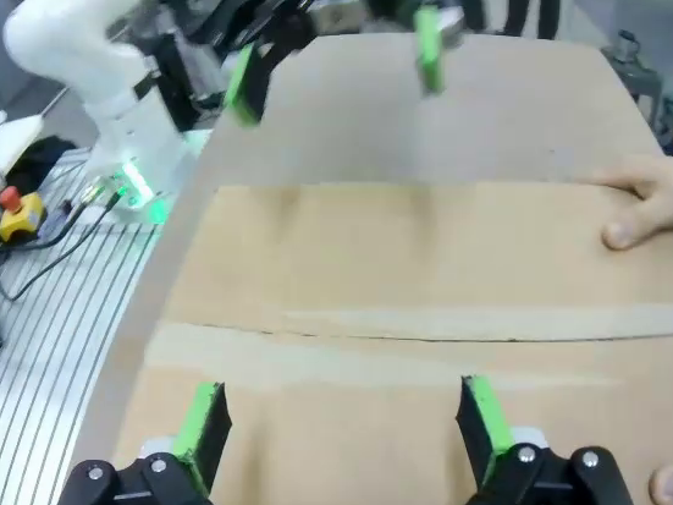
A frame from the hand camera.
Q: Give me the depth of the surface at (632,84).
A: 142.3 centimeters
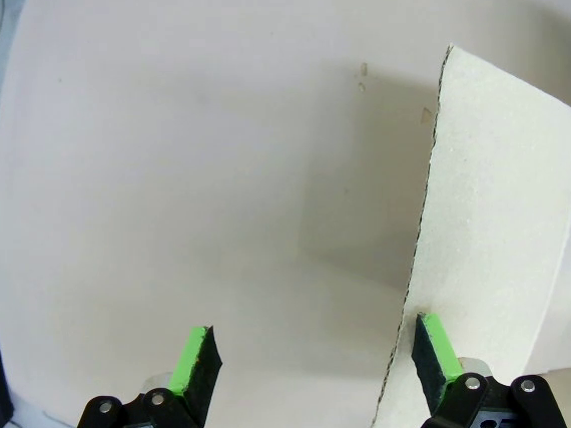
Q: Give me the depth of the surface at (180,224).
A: 28.0 centimeters
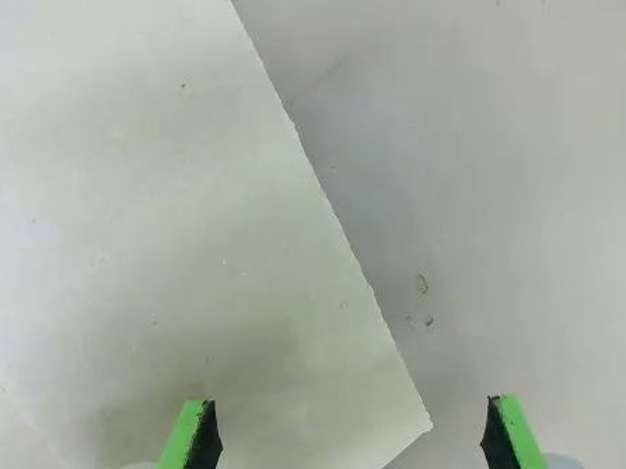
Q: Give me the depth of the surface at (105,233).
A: 13.3 centimeters
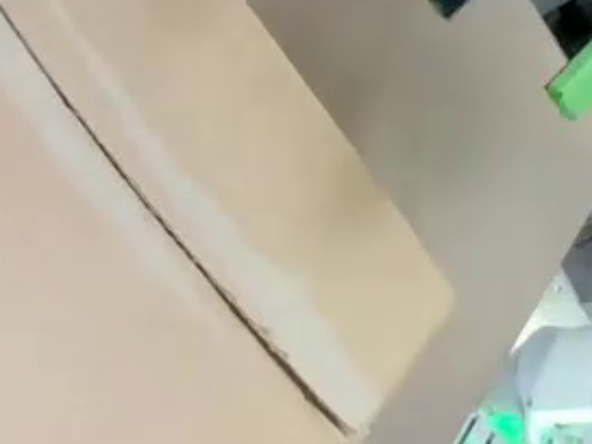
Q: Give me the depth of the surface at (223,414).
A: 33.5 centimeters
